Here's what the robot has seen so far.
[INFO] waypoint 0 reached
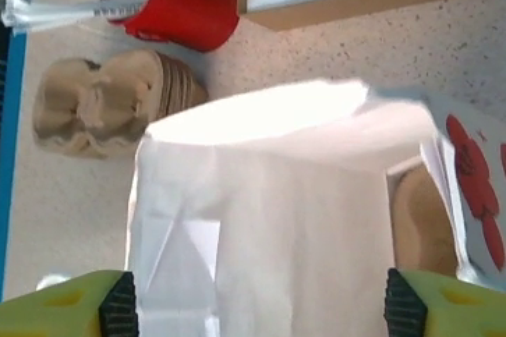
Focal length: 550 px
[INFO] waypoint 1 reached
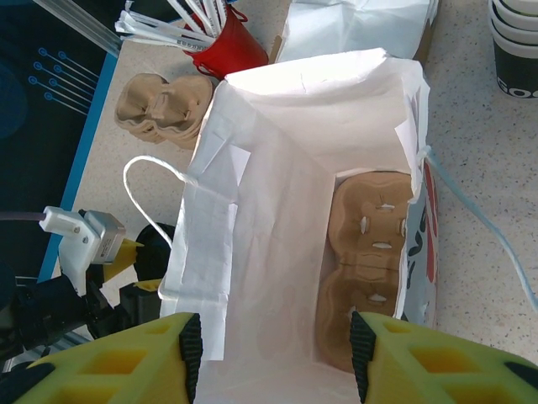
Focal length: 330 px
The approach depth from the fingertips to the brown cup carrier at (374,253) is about 23 centimeters.
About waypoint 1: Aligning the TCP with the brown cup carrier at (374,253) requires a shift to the right.
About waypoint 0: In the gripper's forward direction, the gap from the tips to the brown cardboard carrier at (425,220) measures 23 centimeters.
